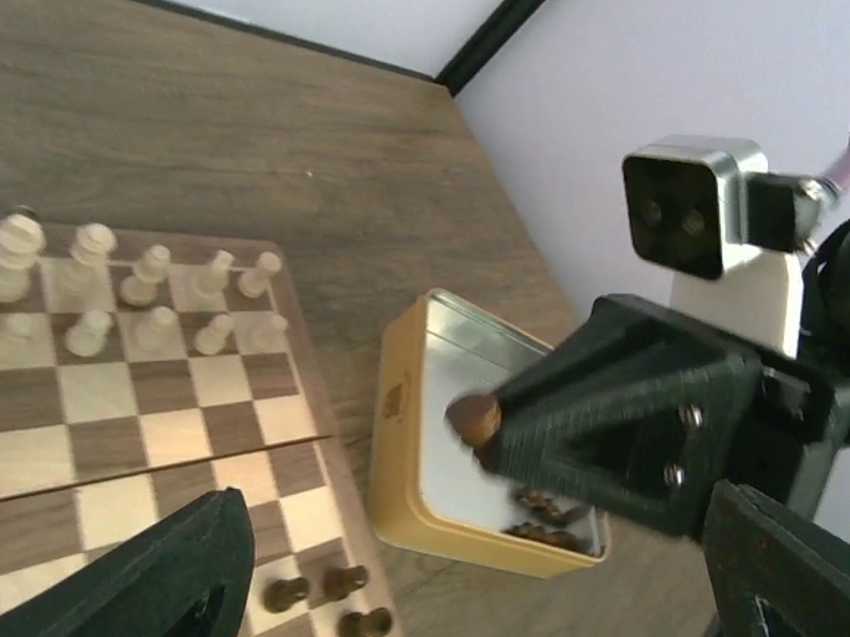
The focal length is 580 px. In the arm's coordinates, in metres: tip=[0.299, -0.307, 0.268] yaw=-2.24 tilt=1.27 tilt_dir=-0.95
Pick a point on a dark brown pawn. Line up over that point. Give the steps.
Dark brown pawn: pixel (357, 625)
Spot straight below the gripper: below the picture
Gap right in the picture ≈ 0.112 m
Gap up in the picture ≈ 0.039 m
Picture right, in the arm's axes = (cos(yaw), sin(yaw)) = (cos(-2.24), sin(-2.24)) = (-0.620, -0.784)
Picture up, in the arm's axes = (-sin(yaw), cos(yaw)) = (0.784, -0.620)
Move = gap right × picture right + gap up × picture up = 0.112 × (-0.620, -0.784) + 0.039 × (0.784, -0.620) = (-0.039, -0.112) m
Target = tip + move = (0.299, -0.307) + (-0.039, -0.112) = (0.260, -0.419) m
Length of the move = √((-0.039)² + (-0.112)²) = 0.119 m
Lined up to begin with (within 0.02 m)? 0.119 ≥ 0.02, so no
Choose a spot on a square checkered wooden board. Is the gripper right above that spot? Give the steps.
Square checkered wooden board: pixel (125, 410)
Spot straight below the gripper: below the picture
Gap right in the picture ≈ -0.029 m
Gap up in the picture ≈ 0.116 m
Picture right, in the arm's axes = (cos(yaw), sin(yaw)) = (cos(-2.24), sin(-2.24)) = (-0.620, -0.784)
Picture up, in the arm's axes = (-sin(yaw), cos(yaw)) = (0.784, -0.620)
Move = gap right × picture right + gap up × picture up = -0.029 × (-0.620, -0.784) + 0.116 × (0.784, -0.620) = (0.109, -0.049) m
Target = tip + move = (0.299, -0.307) + (0.109, -0.049) = (0.408, -0.356) m
Length of the move = √(0.109² + (-0.049)²) = 0.120 m
Lined up (within 0.02 m)? 0.120 ≥ 0.02, so no
